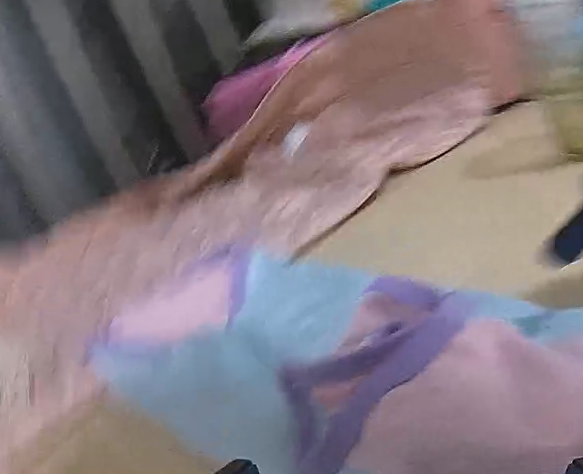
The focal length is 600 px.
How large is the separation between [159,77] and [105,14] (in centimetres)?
15.1

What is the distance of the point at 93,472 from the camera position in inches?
12.13

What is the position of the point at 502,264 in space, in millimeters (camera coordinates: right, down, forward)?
(108, 13, 294)

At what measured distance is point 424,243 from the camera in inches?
14.30

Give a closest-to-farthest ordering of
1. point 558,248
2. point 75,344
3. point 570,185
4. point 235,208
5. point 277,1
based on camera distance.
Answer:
1. point 558,248
2. point 570,185
3. point 75,344
4. point 235,208
5. point 277,1

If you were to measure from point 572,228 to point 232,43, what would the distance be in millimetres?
956

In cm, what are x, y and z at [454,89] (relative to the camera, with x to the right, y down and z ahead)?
(16.0, -15.4, 58.5)

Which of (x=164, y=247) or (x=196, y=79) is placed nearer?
(x=164, y=247)

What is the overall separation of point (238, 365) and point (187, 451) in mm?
55

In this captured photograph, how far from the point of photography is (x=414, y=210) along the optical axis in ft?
1.380

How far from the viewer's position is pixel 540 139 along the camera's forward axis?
0.438m

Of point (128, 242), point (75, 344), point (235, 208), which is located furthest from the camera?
point (128, 242)

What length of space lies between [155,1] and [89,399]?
786mm

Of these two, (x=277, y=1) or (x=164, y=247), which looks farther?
(x=277, y=1)

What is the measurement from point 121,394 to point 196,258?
19.4 centimetres

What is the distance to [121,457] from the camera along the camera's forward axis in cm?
30.9

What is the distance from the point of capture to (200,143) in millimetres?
1026

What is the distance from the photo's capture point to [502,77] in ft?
1.909

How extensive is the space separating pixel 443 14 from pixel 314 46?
20.3cm

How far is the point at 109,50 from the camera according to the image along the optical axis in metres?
0.945

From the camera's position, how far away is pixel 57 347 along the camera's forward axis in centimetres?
53.2

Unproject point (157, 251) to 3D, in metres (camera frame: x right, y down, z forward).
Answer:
(-0.151, 0.013, 0.661)

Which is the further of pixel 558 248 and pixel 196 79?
pixel 196 79
